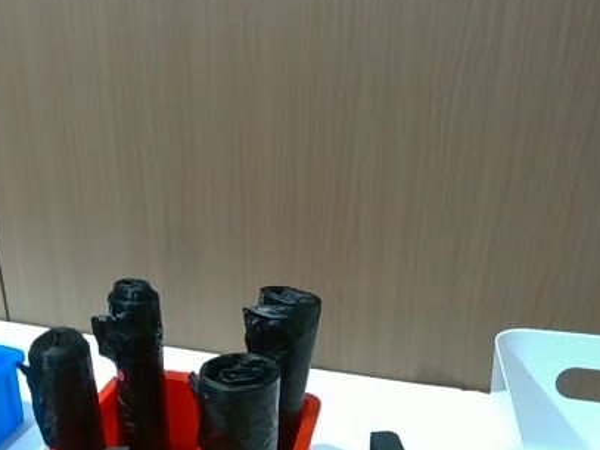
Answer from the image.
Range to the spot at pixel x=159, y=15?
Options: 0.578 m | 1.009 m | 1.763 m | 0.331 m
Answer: 0.578 m
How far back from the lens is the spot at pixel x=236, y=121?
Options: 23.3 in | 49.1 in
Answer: 23.3 in
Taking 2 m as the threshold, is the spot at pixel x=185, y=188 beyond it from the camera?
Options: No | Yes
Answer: No
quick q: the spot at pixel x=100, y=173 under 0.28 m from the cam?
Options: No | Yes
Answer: No
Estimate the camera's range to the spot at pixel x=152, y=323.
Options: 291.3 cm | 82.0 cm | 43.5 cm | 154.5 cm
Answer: 43.5 cm
